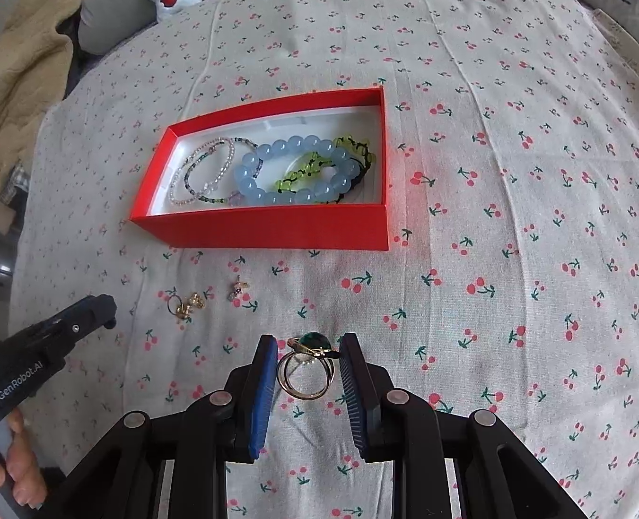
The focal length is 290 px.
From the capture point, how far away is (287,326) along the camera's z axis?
0.610ft

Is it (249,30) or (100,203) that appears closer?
(100,203)

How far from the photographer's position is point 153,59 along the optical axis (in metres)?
0.33

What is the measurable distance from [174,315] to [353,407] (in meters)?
0.18

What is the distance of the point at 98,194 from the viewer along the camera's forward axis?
27.8cm

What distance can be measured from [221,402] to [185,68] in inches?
16.81

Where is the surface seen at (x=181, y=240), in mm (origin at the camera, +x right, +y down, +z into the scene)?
(-107, -16, 209)

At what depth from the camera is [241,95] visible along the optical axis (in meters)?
0.26

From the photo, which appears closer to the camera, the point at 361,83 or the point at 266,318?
the point at 266,318

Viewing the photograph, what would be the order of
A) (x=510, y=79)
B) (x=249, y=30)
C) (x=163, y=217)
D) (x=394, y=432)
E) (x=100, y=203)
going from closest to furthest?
(x=394, y=432) → (x=163, y=217) → (x=510, y=79) → (x=100, y=203) → (x=249, y=30)

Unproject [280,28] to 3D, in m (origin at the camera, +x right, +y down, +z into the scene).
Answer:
(-0.045, -0.291, 0.279)

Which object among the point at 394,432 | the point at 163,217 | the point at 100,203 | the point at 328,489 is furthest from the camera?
the point at 100,203

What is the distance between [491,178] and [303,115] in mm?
143

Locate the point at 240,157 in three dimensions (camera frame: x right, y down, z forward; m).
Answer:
(-0.056, -0.074, 0.196)

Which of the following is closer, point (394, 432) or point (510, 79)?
point (394, 432)

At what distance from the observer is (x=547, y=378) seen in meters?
0.13

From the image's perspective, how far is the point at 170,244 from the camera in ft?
0.73

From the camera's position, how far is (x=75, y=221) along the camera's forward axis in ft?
0.91

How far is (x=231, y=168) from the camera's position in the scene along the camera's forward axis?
19.4 cm

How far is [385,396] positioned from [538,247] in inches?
6.34

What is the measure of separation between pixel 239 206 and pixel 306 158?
53mm

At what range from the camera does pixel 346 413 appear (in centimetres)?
15.5

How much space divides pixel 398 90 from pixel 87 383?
0.40 meters
